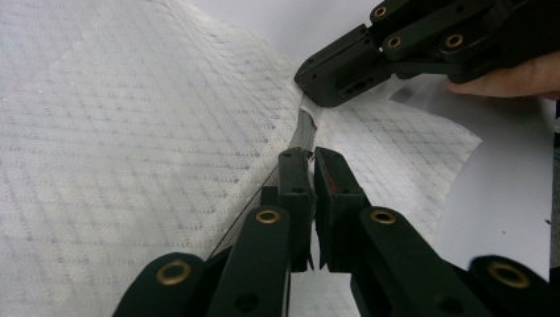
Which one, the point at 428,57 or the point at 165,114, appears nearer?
the point at 428,57

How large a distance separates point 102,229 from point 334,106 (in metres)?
0.121

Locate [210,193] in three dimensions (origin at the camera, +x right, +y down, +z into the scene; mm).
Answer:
(-31, 15, 128)

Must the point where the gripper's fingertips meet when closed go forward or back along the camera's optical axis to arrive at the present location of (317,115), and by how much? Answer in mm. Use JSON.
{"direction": "forward", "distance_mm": 43}

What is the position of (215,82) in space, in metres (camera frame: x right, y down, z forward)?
(-0.034, -0.041, 0.154)

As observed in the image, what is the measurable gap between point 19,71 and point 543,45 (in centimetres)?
23.1

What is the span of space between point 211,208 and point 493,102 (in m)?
0.194

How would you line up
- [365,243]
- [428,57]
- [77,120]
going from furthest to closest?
[77,120], [428,57], [365,243]

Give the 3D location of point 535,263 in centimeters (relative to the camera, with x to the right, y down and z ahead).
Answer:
(13.2, 5.4, 14.7)

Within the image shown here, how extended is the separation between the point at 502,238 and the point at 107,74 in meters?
0.223

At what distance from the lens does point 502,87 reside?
125mm

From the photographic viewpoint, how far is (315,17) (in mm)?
189

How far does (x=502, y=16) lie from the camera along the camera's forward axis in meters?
0.098

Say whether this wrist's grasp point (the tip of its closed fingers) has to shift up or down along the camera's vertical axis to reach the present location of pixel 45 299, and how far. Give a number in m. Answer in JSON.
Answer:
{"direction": "down", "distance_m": 0.045}

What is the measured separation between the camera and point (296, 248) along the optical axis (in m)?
0.076

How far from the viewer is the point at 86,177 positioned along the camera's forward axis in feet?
0.414

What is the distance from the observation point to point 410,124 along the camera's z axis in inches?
5.86

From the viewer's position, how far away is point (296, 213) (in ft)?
0.245

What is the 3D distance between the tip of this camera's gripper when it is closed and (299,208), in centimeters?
4.0

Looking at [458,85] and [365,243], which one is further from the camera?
[458,85]

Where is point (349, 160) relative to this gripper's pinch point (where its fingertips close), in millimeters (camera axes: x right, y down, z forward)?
(26, -7, 36)

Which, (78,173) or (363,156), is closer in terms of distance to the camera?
(78,173)

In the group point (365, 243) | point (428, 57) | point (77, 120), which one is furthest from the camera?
point (77, 120)

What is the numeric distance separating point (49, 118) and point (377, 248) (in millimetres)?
154

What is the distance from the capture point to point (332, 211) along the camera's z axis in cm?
7.2

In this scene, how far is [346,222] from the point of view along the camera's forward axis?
0.237 feet
